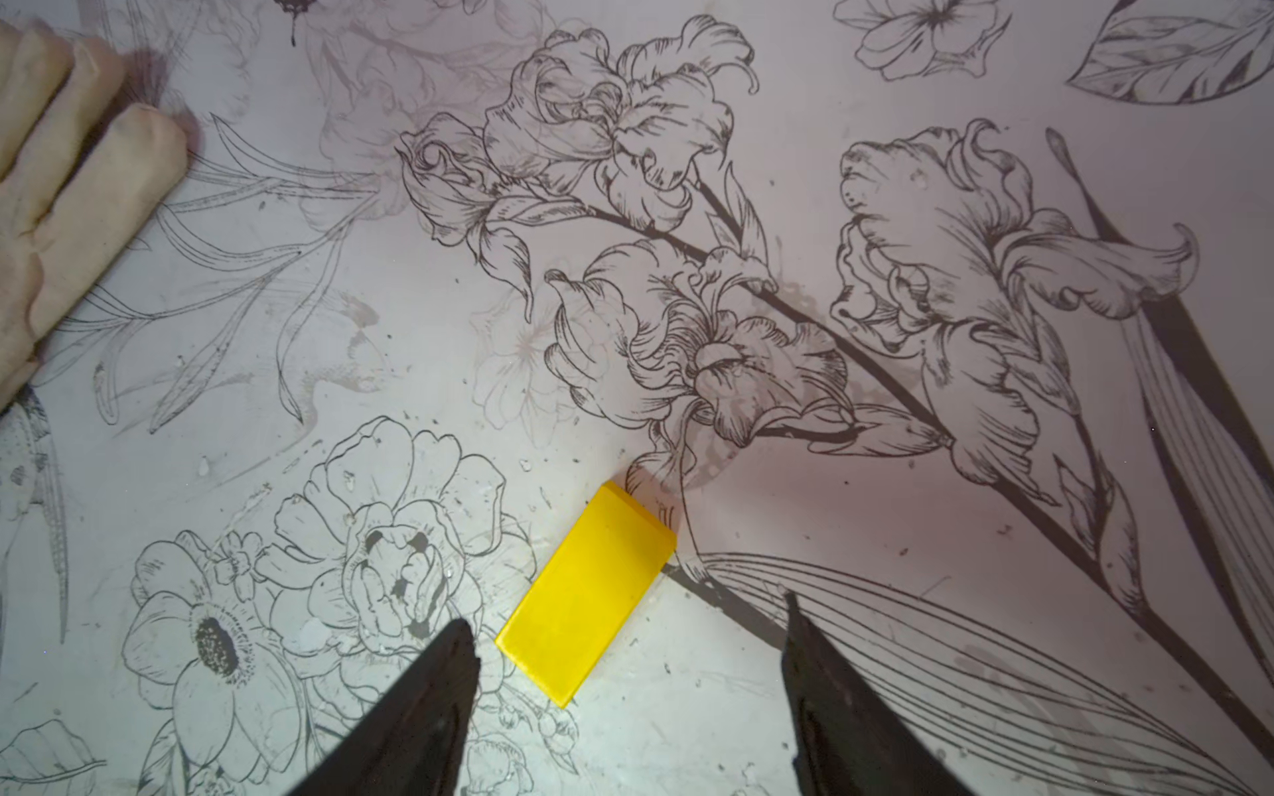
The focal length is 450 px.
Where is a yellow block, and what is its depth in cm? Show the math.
Pixel: (586, 592)
Opposite edges: (528, 676), (644, 509)
Size in the image = sqrt((644 - 528)^2 + (676 - 509)^2) = 203 px
Real size: about 6.2 cm
Depth = focal length * real size / size in the image = 450 * 6.2 / 203 = 13.7 cm
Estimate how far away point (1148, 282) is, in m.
0.142
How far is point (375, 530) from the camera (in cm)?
17.0
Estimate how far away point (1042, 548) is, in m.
0.139
